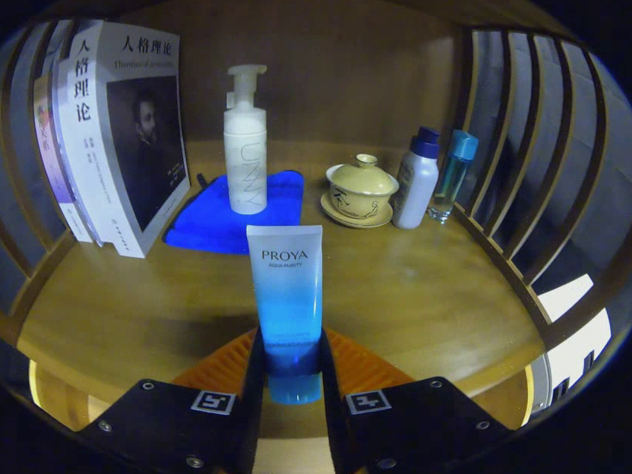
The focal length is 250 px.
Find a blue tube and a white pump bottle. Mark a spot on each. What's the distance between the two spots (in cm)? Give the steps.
Blue tube: at (285, 285), depth ≈ 11.0 cm
White pump bottle: at (244, 144), depth ≈ 21.9 cm
Gap in the image plane ≈ 12.5 cm
Depth gap = 21.9 - 11.0 = 10.9 cm
Total distance = √(gap in the image plane² + depth gap²) = √(12.5² + 10.9²) = 16.6 cm
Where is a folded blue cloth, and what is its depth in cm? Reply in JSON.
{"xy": [223, 224], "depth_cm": 24.3}
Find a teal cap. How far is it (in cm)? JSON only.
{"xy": [463, 145], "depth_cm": 23.6}
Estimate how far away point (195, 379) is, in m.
0.077
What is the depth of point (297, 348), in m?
0.114
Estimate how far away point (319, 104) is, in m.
0.291
